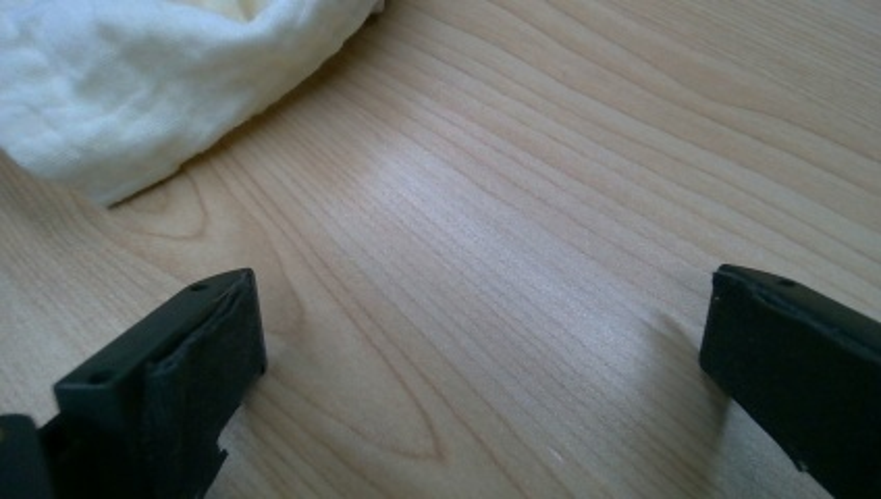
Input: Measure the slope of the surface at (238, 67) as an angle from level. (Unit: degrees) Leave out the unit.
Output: 90
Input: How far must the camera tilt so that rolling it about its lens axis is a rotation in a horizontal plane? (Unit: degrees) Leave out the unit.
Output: 27
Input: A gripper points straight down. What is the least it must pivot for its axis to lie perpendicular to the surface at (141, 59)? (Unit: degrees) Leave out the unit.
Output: 67
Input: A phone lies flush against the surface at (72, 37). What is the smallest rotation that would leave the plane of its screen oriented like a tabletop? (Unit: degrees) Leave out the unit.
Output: 42
